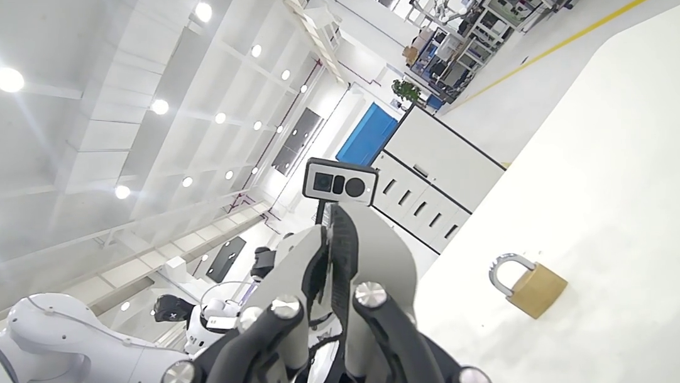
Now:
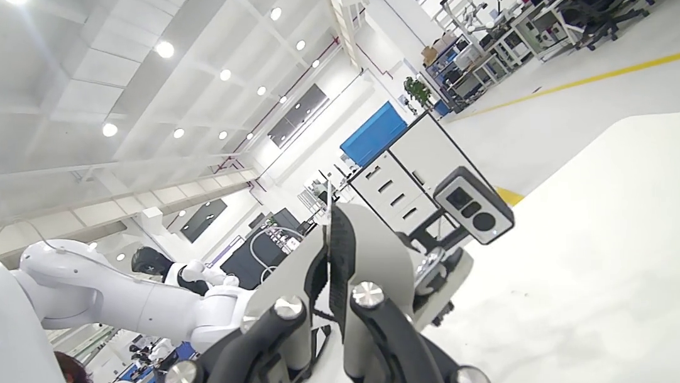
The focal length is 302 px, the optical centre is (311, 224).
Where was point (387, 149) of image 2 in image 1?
[382, 149]
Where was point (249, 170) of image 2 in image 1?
[261, 202]
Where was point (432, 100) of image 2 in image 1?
[423, 96]
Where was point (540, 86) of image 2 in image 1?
[526, 56]
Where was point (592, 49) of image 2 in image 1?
[570, 8]
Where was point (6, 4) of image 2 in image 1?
[4, 94]
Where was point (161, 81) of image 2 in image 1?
[162, 136]
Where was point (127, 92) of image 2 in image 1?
[132, 154]
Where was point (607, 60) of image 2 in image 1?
[587, 14]
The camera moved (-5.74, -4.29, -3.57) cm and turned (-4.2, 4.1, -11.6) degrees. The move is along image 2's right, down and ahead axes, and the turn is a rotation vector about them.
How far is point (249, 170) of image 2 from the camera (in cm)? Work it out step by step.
Same point in image 1: (261, 202)
Lens distortion: small
Without the rotation = (261, 202) rotated by (4.2, -4.1, 11.6) degrees = (246, 167)
Disparity in x = 246 - 249 = -3 px, too small to triangulate
Depth by eye ~ 619.3 cm
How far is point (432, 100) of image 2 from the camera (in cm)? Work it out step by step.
Same point in image 1: (423, 96)
Lens distortion: small
Without the rotation = (423, 96) rotated by (4.2, -4.1, 11.6) degrees = (428, 97)
Disparity in x = 428 - 432 = -4 px, too small to triangulate
Depth by eye ~ 598.6 cm
